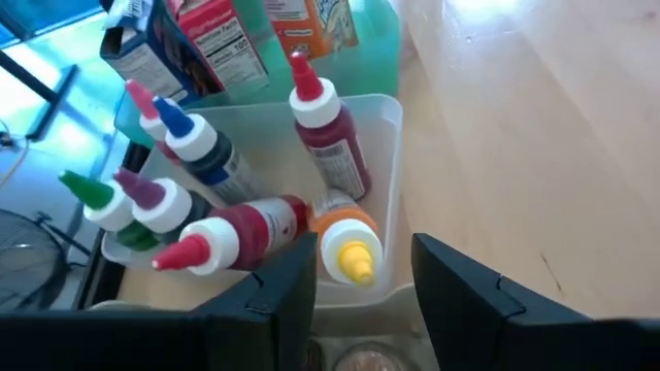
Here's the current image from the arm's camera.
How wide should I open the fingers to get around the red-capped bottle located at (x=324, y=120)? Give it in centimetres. Around 3.3 centimetres across.
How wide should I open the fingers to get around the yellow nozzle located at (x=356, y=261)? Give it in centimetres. Around 1.4 centimetres across.
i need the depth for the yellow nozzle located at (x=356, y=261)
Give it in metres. The depth is 0.133 metres.
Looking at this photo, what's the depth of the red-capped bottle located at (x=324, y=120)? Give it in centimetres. About 18.7 centimetres from the camera.
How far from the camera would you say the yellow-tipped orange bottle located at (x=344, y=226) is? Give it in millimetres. Close to 151 millimetres.
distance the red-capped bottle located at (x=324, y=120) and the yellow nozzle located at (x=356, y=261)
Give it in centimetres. Just about 8.7 centimetres.
